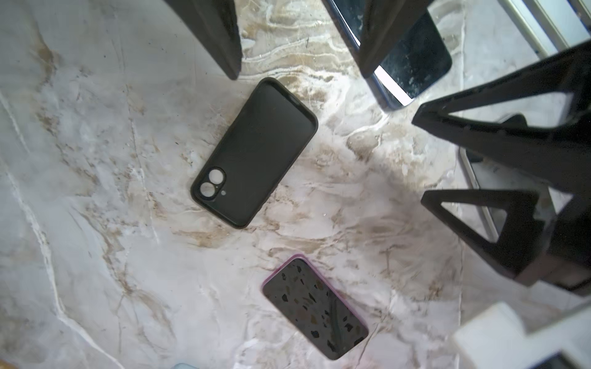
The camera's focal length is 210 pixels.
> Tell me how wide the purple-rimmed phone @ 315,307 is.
7.2 cm
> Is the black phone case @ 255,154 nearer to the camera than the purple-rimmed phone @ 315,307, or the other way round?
the black phone case
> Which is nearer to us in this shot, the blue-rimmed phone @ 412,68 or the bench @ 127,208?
the blue-rimmed phone
